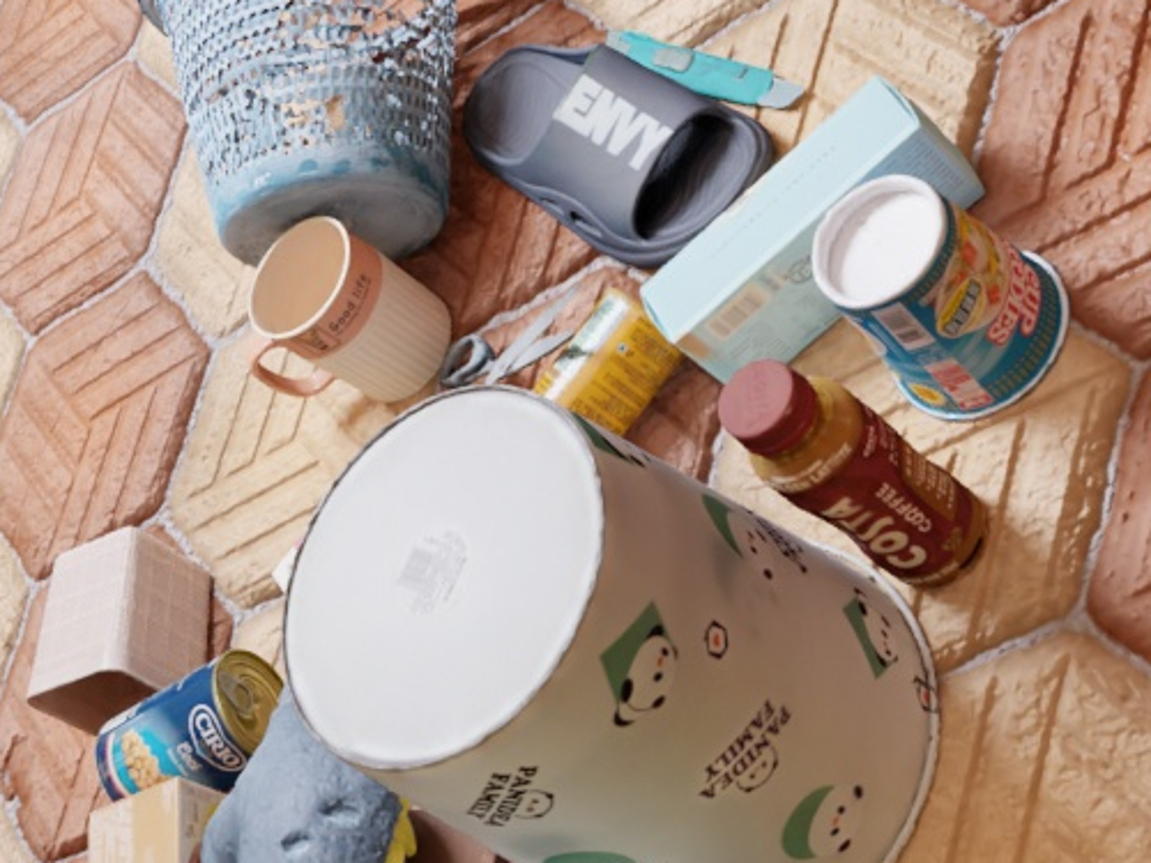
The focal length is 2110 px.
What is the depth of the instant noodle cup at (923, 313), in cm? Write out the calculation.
Edge pixels: (860, 185), (1028, 392)
Actual size parallel to the image plane ≈ 13.2 cm
Apparent size = √((1028 − 860)² + (392 − 185)²) = 267 px
Depth = focal length × actual size / apparent size = 2110 × 13.2 / 267 = 104.3 cm
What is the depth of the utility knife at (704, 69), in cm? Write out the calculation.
Edge pixels: (607, 45), (798, 99)
Actual size parallel to the image plane ≈ 12.0 cm
Apparent size = √((798 − 607)² + (99 − 45)²) = 198 px
Depth = focal length × actual size / apparent size = 2110 × 12.0 / 198 = 127.9 cm
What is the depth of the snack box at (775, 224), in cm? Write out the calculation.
Edge pixels: (684, 353), (939, 127)
Actual size parallel to the image plane ≈ 18.2 cm
Apparent size = √((939 − 684)² + (353 − 127)²) = 341 px
Depth = focal length × actual size / apparent size = 2110 × 18.2 / 341 = 112.6 cm
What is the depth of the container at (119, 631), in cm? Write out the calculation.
Edge pixels: (98, 537), (98, 730)
Actual size parallel to the image plane ≈ 12.7 cm
Apparent size = 730 − 537 = 193 px
Depth = focal length × actual size / apparent size = 2110 × 12.7 / 193 = 138.8 cm
